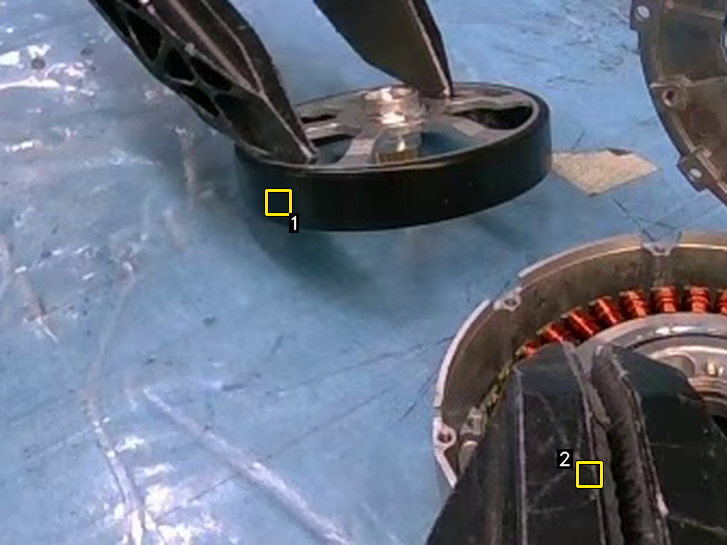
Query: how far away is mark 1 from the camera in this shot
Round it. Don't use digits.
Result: twenty centimetres
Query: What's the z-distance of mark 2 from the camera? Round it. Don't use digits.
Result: seven centimetres
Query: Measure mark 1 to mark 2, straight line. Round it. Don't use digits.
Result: fourteen centimetres
